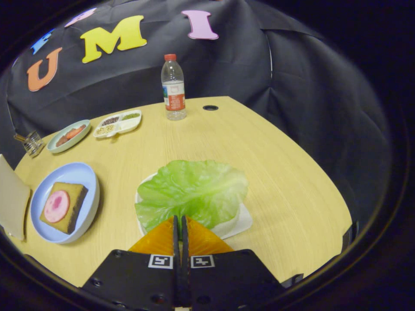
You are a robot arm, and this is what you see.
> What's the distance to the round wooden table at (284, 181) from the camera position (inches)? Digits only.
8.8
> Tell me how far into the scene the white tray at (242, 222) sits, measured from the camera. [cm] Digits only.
15.7
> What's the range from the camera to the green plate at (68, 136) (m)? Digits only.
0.305
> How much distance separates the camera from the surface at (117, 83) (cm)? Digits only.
48.2
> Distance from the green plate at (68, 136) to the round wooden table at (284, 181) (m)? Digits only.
0.658
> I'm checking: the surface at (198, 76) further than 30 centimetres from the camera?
yes
